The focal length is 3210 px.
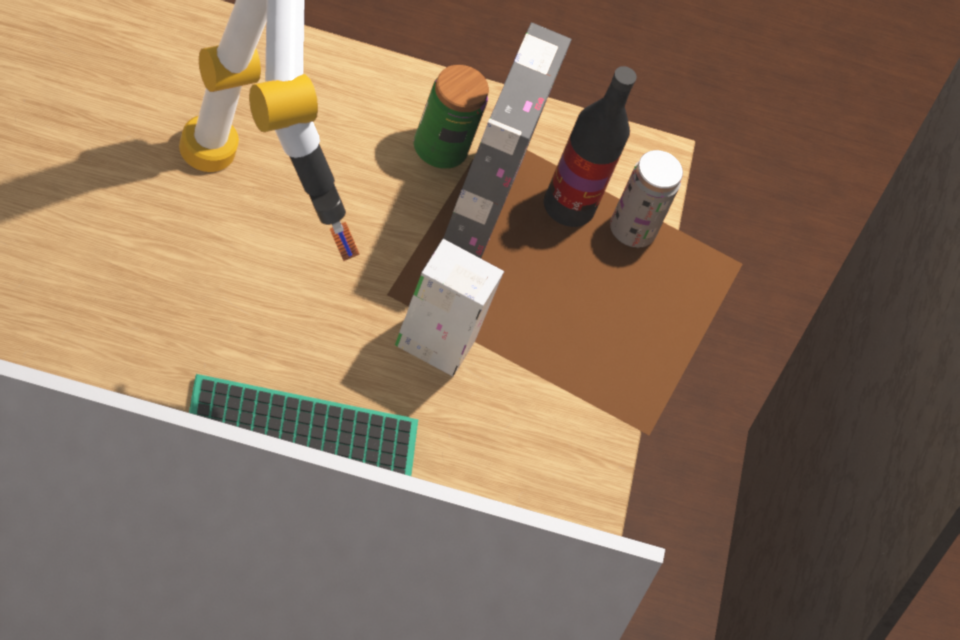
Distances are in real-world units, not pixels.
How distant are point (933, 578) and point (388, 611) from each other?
1.32 meters

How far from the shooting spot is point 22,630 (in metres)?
4.35

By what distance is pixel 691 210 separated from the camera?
5.45 m

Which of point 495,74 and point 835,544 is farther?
point 495,74

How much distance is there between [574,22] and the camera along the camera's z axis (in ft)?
18.46

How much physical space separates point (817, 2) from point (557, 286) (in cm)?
151.9

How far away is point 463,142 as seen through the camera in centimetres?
446.9

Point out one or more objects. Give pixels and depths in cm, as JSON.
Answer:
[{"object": "jar", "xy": [451, 116], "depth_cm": 441.5}]

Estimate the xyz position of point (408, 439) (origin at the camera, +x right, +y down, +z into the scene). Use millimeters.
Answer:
(-94, 158, 4235)

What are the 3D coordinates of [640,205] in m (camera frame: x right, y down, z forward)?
(0.222, -0.158, 4.438)

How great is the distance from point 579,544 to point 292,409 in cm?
50.0

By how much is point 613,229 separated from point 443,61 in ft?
3.53

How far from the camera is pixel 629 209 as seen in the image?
175.51 inches

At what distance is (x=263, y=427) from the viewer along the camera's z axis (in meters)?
4.20

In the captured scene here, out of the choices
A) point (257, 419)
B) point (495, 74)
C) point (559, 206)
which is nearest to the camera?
point (257, 419)

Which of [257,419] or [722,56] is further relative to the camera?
[722,56]

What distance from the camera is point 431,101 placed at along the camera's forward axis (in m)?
4.43

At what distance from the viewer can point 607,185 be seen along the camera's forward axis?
4.47 meters
